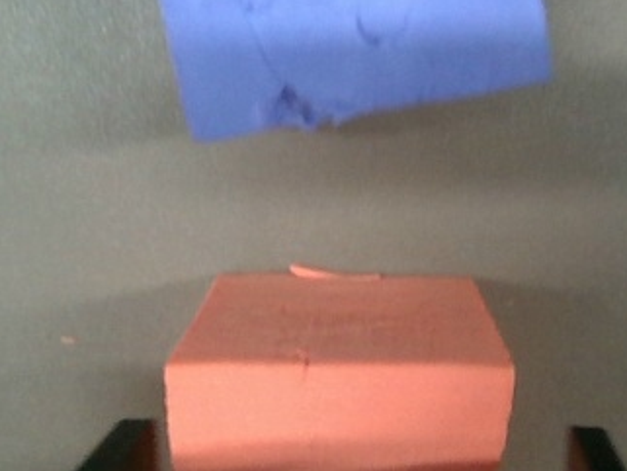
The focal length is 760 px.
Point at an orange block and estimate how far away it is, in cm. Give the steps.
Pixel: (336, 405)
Opposite edges: (174, 462), (499, 462)
Span in pixels = 499 - 174 = 325 px
Real span ≈ 5.7 cm
Distance from the camera = focal length * real span / span in pixels = 760 * 5.7 / 325 = 13.3 cm
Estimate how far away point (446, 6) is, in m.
0.12
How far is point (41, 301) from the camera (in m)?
0.18
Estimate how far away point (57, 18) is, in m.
0.17
